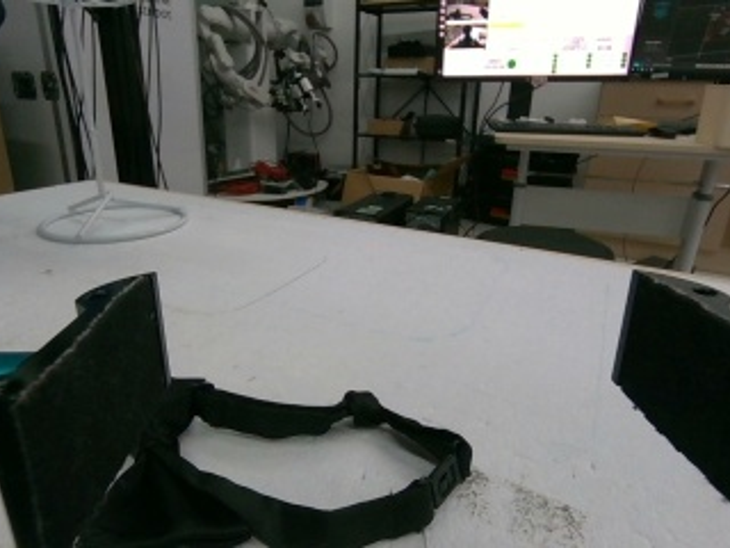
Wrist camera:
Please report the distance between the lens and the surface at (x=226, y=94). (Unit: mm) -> I'd estimate 2912 mm.
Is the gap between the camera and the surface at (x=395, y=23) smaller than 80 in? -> Nope
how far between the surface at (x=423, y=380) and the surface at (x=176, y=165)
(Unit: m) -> About 2.531 m apart.
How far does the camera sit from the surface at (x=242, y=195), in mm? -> 3026 mm or so.
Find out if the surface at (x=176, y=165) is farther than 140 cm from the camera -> Yep
